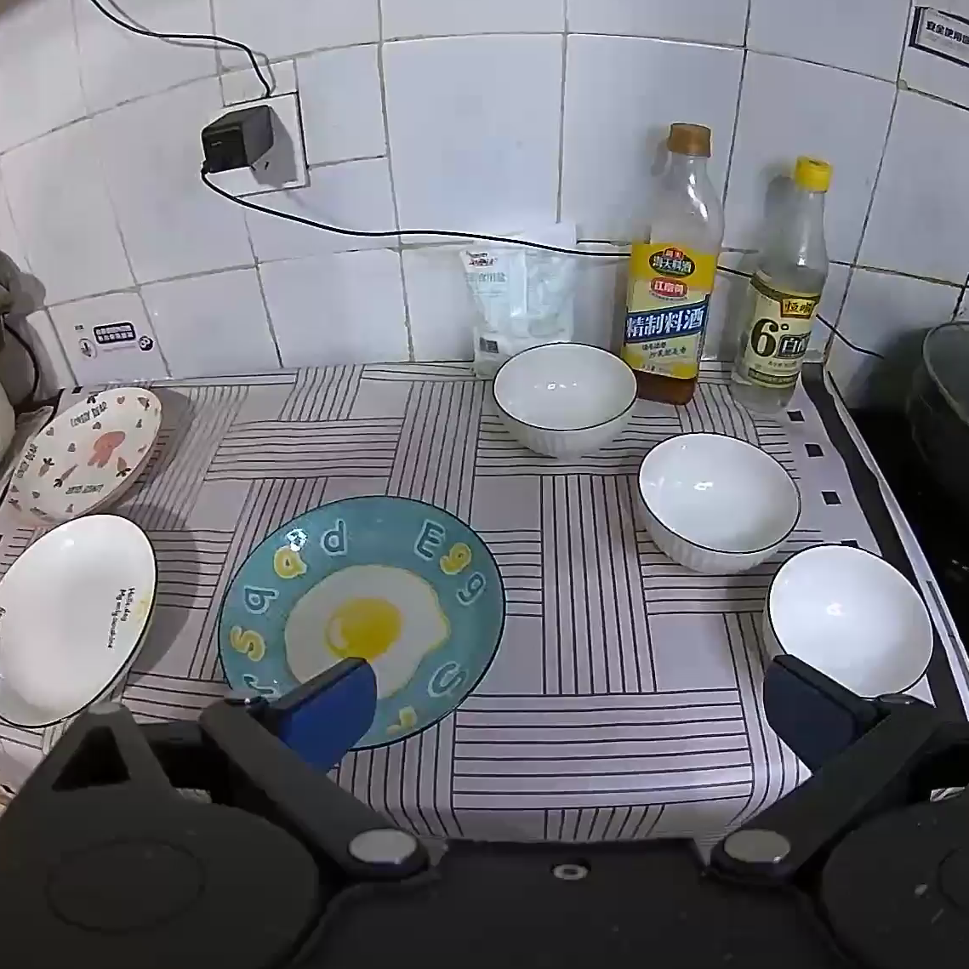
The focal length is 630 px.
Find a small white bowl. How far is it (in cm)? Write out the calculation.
Position in the image: (721, 505)
Opposite edges: (641, 503), (800, 503)
Size in pixels = 800 - 641 = 159 px
Real size ≈ 11.9 cm
Distance = focal length · real size / size in pixels = 630 · 11.9 / 159 = 47.2 cm
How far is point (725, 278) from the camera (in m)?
0.590
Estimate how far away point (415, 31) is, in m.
0.393
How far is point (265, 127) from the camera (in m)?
0.416
